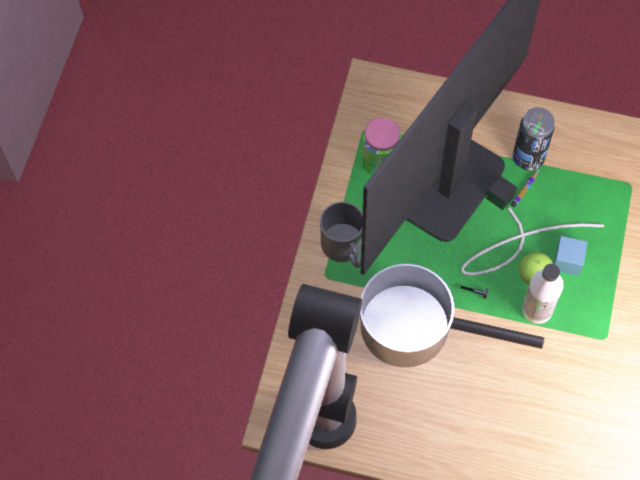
Prompt: Give the depth of point [379, 157] relative to the camera.
Response: 2.49 meters

Prompt: What's the distance to the monitor at [440, 143] from the camera position?
Response: 2.34 meters

Prompt: Determine whether point [94, 267] is positioned at a distance of less than 6.9 meters from the camera. True or false?
Response: True

Prompt: For the log: distance between the monitor at [440, 143] and point [469, 210]?
Response: 0.23 meters

Prompt: Camera-to-jar at [378, 142] range?
Response: 2.47 meters

Prompt: In three-dimensional space, how far apart are the jar at [378, 142] and the block at [501, 193]?
Response: 0.26 meters

Prompt: point [368, 169] vs point [318, 121], which is further away
Response: Point [318, 121]

